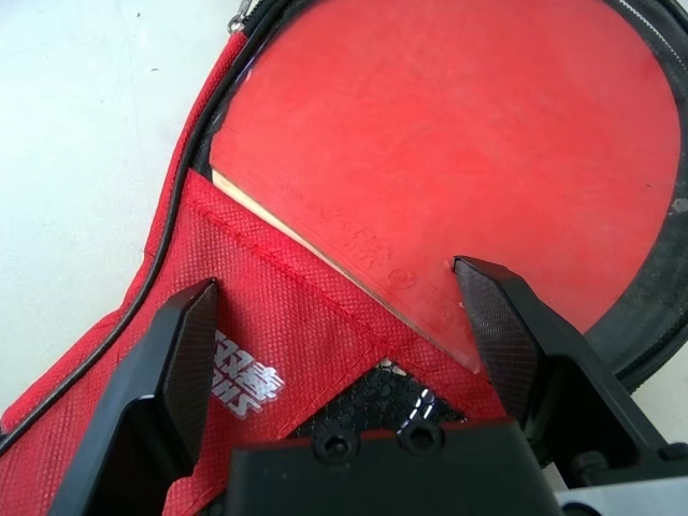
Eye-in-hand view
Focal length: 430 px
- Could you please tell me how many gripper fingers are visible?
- Two gripper fingers are visible.
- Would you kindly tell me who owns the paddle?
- I'm sorry, but I can't tell from the photo who owns it.
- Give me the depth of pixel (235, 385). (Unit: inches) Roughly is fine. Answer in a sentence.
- The camera's distance to pixel (235, 385) comes out to 6 in.
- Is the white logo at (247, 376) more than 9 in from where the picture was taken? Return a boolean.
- false
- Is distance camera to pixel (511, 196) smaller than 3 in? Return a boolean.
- false
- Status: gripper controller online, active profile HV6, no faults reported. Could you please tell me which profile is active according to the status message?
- The active profile is HV6.
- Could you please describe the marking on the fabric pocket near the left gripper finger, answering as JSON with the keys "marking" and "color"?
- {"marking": "printed logo", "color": "white"}
